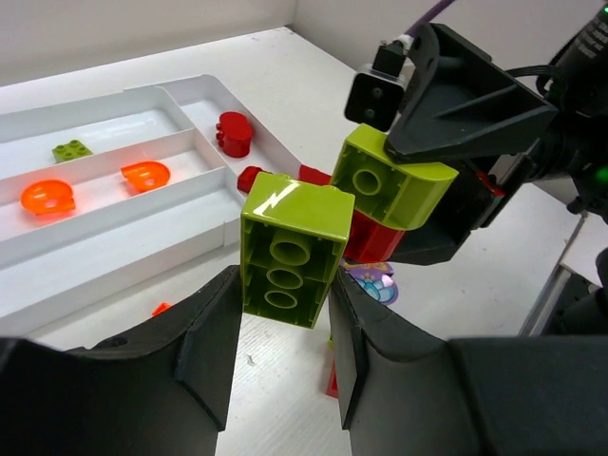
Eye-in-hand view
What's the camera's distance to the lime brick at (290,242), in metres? 0.127 m
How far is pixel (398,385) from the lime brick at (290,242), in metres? 0.082 m
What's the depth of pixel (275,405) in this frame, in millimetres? 319 mm
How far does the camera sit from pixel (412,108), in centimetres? 16.9 cm
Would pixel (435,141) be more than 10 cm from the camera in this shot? Yes
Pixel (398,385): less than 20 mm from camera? No
